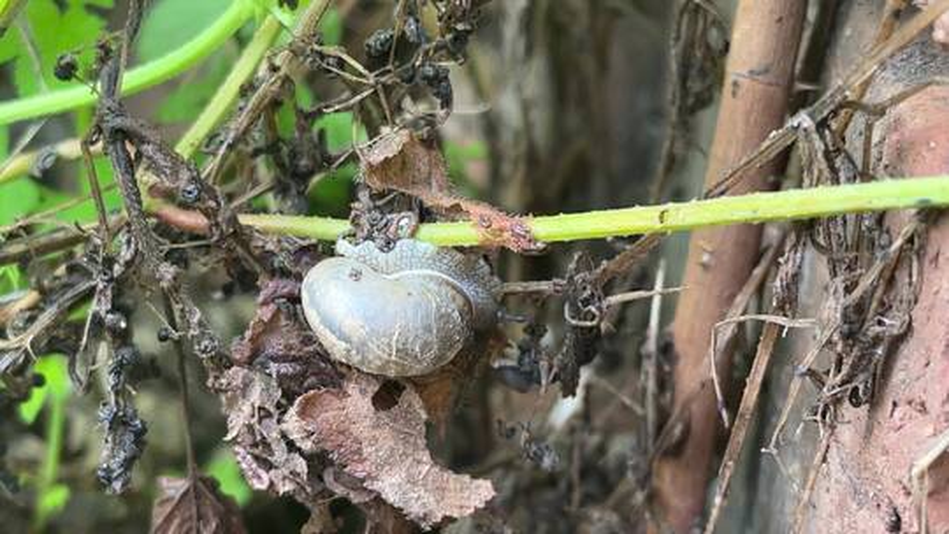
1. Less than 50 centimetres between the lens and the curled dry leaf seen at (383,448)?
yep
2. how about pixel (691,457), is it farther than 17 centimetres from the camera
yep
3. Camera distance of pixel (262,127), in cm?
roughly 31.1 centimetres
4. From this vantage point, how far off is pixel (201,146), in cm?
roughly 30.9 centimetres
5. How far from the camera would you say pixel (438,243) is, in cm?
roughly 28.0 centimetres
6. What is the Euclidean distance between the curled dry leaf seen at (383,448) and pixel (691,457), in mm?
roughly 67 millimetres
